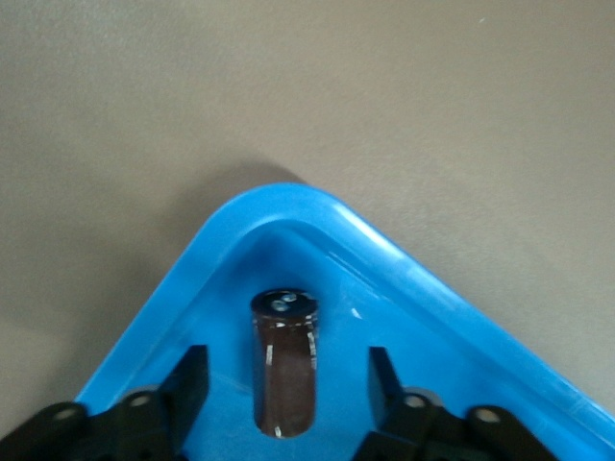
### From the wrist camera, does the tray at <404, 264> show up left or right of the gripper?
right

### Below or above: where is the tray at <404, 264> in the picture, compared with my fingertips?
above

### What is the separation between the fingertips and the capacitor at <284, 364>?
14 mm

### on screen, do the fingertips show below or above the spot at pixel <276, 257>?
below

